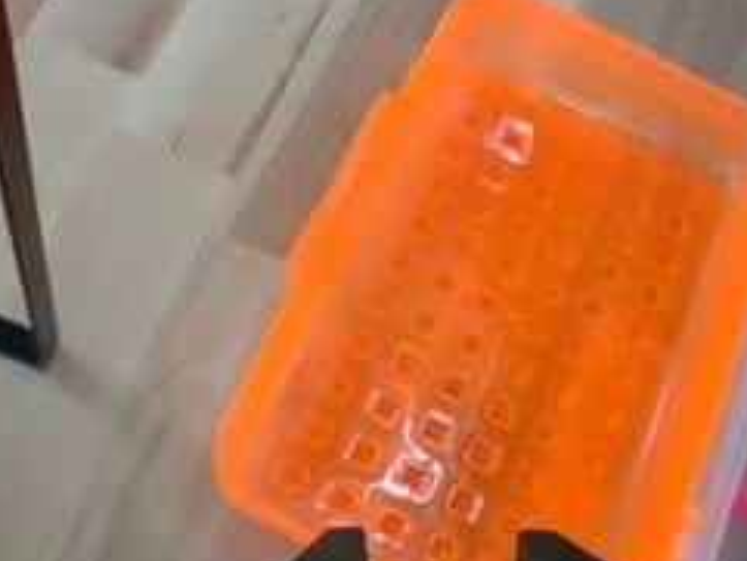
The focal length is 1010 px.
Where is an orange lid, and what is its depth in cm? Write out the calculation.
Location: (500, 305)
Endpoints: (310, 214), (723, 421)
Size in the image = √((723 − 310)² + (421 − 214)²) = 462 px
True size ≈ 14.6 cm
Depth = focal length × true size / size in the image = 1010 × 14.6 / 462 = 31.9 cm
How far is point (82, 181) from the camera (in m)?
0.34
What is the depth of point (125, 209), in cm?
33.8
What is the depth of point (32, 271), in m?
0.26
